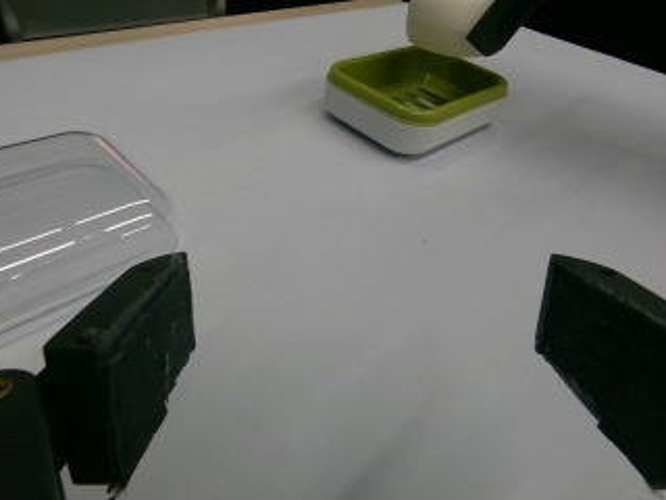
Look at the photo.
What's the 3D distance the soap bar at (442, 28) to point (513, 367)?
21.9 centimetres.
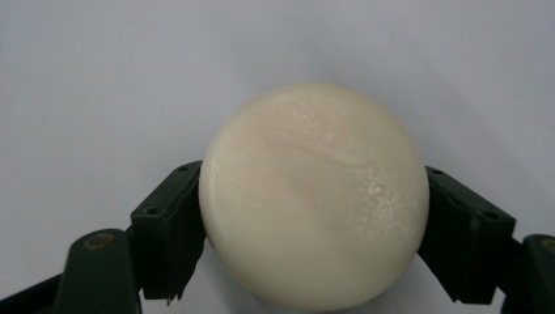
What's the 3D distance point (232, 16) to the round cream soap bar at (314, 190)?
10.0 centimetres.
